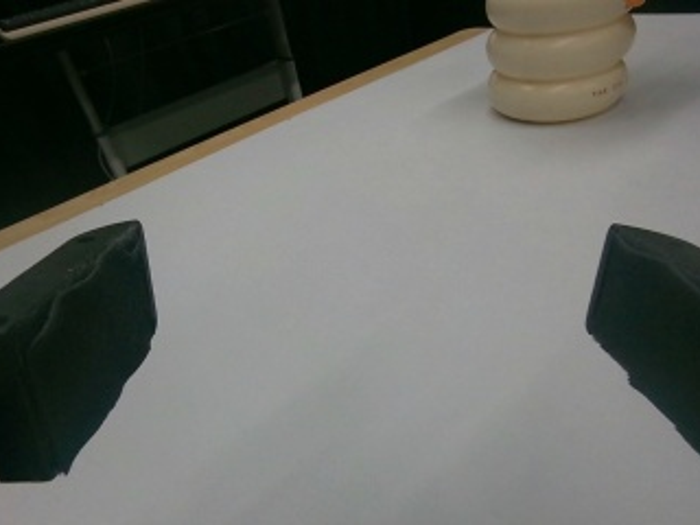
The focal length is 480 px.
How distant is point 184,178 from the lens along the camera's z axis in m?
0.417

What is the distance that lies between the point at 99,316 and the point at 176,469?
0.134 m

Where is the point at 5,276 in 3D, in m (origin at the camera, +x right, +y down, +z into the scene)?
(-0.245, 0.010, 0.329)

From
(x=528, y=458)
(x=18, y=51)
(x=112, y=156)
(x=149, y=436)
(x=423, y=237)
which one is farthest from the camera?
(x=112, y=156)

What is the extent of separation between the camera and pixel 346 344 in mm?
223

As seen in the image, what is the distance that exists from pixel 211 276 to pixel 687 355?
254mm

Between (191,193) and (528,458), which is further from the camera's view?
(191,193)

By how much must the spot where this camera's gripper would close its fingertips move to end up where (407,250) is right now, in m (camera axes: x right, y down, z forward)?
(0.026, -0.009, 0.163)

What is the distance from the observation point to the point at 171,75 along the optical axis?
1.773 metres

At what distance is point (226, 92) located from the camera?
1824mm

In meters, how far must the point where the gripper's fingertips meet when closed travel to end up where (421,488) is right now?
0.093

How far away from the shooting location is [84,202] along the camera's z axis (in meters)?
0.460

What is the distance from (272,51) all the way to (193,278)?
1.861 meters

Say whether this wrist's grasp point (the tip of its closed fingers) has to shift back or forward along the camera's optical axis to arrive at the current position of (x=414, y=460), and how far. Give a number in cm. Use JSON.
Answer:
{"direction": "forward", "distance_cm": 5.9}

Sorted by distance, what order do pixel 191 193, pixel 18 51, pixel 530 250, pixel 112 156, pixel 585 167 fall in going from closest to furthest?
pixel 530 250, pixel 585 167, pixel 191 193, pixel 18 51, pixel 112 156

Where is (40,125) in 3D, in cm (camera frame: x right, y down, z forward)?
(-108.8, -48.1, 162.9)

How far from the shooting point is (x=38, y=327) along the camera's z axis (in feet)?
0.208

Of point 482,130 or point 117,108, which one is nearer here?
point 482,130

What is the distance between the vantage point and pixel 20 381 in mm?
61

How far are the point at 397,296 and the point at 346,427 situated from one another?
79 millimetres

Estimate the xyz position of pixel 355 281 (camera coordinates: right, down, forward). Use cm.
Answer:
(0.3, 1.0, 26.1)

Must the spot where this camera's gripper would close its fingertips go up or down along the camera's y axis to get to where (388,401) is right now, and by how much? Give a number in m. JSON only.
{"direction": "down", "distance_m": 0.055}

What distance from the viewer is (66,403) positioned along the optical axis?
0.224 ft

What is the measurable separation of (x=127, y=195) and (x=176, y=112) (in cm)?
148.1

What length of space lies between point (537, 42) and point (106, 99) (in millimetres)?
1712

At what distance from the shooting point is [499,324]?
0.713 feet

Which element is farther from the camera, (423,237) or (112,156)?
(112,156)
